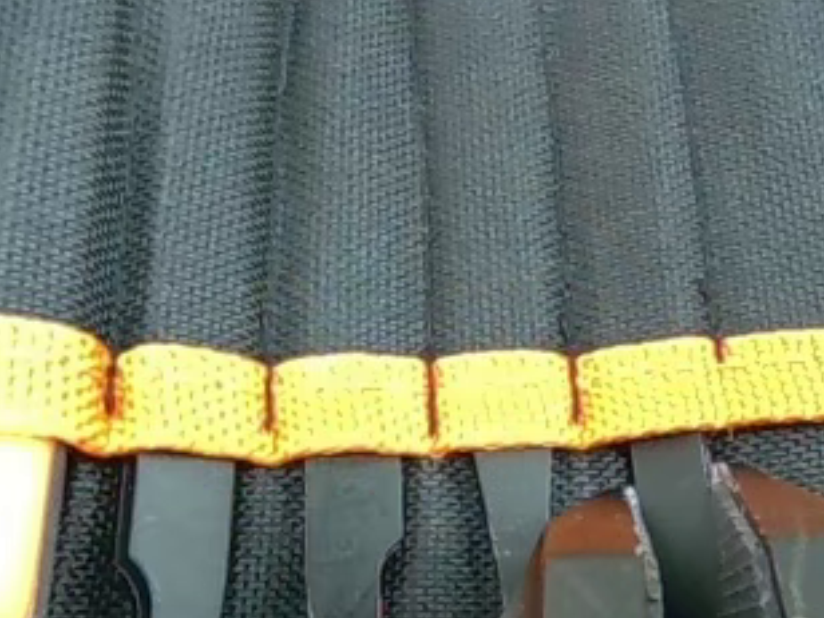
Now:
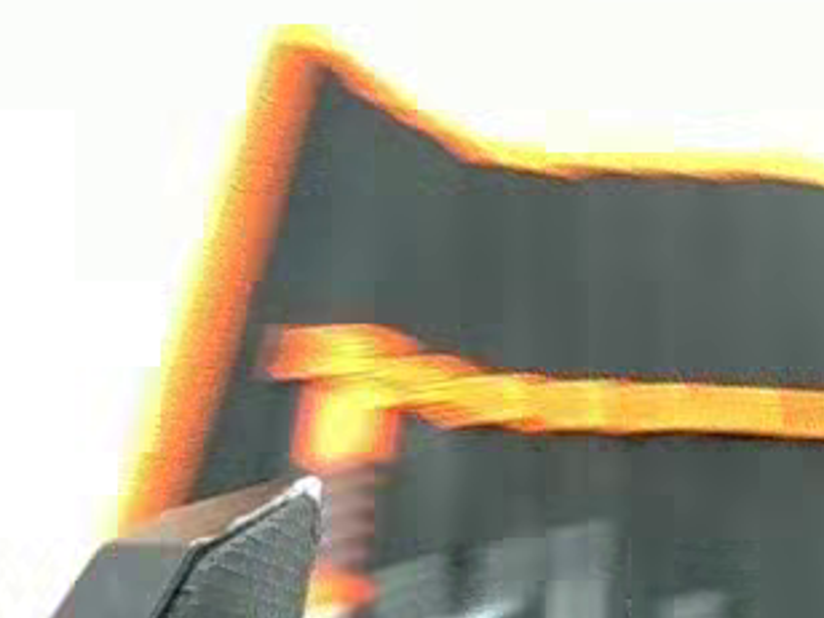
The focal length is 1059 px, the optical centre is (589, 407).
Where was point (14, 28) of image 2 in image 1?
out of view
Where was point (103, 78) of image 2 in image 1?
out of view
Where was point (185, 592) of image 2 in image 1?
on the gripper
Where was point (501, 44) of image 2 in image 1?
out of view
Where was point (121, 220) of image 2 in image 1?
out of view
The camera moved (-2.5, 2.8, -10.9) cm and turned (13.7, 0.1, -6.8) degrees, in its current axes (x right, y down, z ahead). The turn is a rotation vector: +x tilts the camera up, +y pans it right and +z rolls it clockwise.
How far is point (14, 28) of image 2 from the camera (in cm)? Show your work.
In image 1: out of view, so can't triangulate
Estimated depth: about 26.8 cm
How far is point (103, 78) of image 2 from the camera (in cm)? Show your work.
In image 1: out of view, so can't triangulate
Estimated depth: about 25.8 cm
